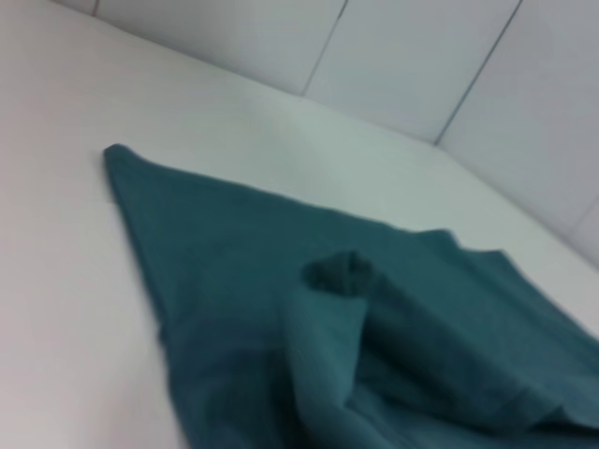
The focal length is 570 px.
The distance between the camera and the spot at [111, 145] comes out to 50.7 centimetres.
The distance between the camera and the spot at [145, 369] comes out to 29.2 centimetres.
The distance between the camera and the spot at [96, 402] comes out to 26.0 centimetres.
The distance between the camera and the spot at [466, 435] comes out to 37.1 centimetres.
The distance between the camera and the spot at [175, 249] comes out to 40.2 centimetres.
The distance between the camera and the spot at [234, 194] comes out to 53.8 centimetres.
